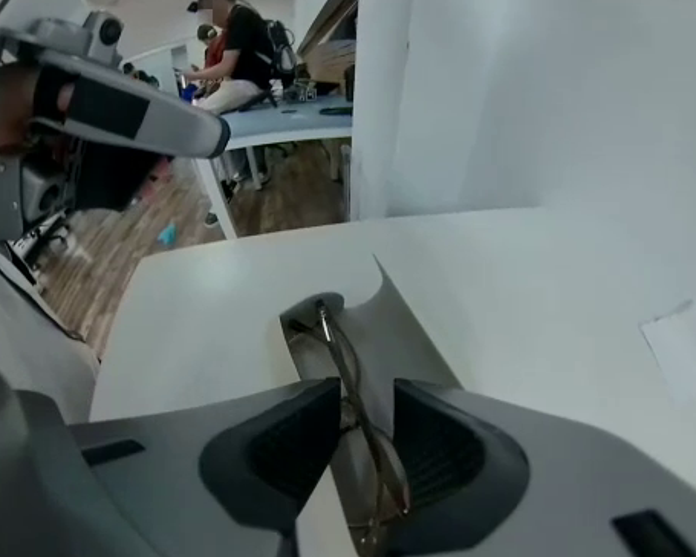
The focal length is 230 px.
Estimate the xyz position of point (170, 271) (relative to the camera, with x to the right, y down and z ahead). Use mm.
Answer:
(-193, -5, 223)

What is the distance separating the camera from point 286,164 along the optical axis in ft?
7.375

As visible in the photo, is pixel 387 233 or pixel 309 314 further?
pixel 387 233

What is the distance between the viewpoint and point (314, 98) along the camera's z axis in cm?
111.4

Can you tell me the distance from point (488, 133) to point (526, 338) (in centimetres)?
44.6

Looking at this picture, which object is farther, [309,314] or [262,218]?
[262,218]

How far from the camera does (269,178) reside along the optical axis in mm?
2031

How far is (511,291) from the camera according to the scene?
204 mm

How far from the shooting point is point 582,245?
0.253 m

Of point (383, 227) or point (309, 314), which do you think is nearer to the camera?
point (309, 314)

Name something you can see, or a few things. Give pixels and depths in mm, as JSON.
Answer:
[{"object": "distant desk", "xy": [286, 121], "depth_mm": 799}]

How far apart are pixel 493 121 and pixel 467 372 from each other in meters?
0.493

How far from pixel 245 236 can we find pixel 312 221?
0.474 meters

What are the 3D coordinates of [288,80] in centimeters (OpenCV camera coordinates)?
(-43.8, -132.7, 125.0)

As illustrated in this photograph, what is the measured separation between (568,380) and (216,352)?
0.956 feet

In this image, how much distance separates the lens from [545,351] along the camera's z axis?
15.9cm

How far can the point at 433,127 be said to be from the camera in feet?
1.350

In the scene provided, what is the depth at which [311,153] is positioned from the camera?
8.000 feet
